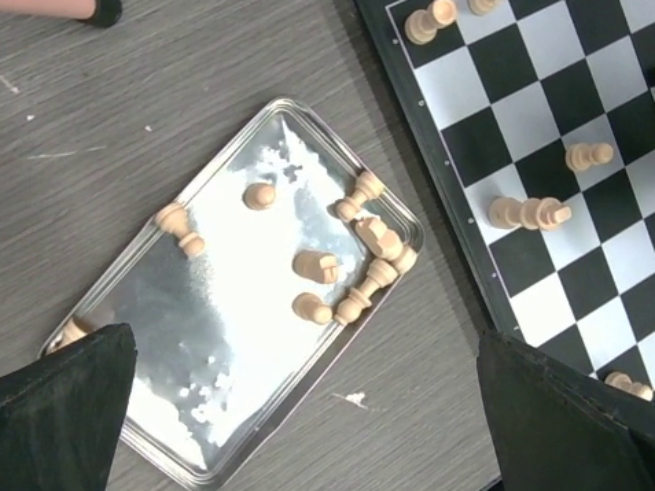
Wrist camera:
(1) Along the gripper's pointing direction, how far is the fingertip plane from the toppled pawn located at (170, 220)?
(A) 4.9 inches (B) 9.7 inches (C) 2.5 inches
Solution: A
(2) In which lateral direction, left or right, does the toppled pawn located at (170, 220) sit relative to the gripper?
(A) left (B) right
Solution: A
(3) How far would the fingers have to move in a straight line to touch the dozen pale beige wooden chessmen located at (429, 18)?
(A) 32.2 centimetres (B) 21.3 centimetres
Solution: B
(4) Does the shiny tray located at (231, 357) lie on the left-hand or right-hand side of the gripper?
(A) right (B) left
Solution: B
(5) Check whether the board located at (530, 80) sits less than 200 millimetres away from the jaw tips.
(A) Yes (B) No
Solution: B
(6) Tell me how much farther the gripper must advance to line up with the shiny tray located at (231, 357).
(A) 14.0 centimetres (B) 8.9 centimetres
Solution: B
